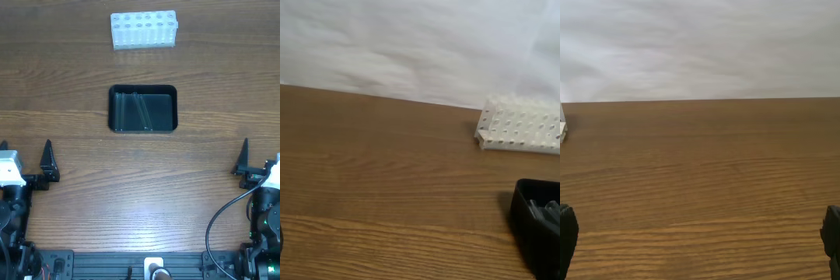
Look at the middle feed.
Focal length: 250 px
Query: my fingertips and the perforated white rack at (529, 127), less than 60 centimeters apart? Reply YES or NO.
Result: YES
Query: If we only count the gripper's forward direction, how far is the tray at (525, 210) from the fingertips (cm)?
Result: 17 centimeters from the fingertips.
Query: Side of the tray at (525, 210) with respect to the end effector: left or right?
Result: I'm going with right.
